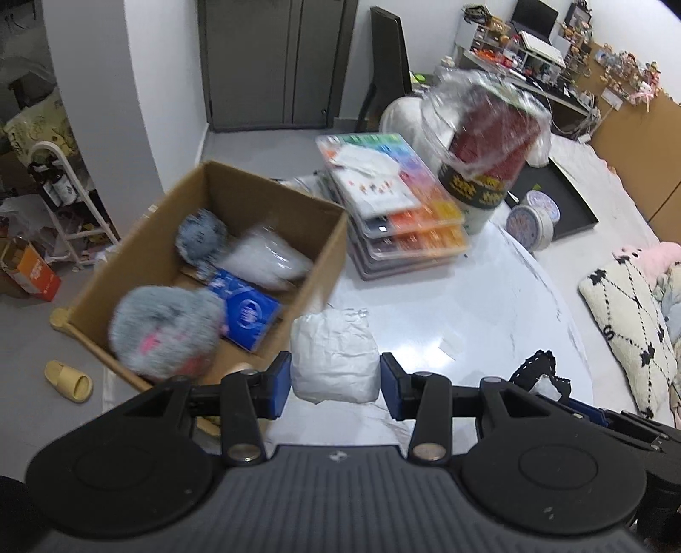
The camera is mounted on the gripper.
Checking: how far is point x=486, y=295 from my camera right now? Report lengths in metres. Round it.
Approximately 0.36 metres.

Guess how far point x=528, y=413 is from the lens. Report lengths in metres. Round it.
Approximately 0.07 metres.

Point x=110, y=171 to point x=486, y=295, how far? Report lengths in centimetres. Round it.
Approximately 106 centimetres.

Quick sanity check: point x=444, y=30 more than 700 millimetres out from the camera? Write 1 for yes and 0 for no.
1

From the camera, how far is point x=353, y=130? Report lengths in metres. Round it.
Approximately 1.81 metres.

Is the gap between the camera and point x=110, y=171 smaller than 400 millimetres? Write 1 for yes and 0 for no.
0

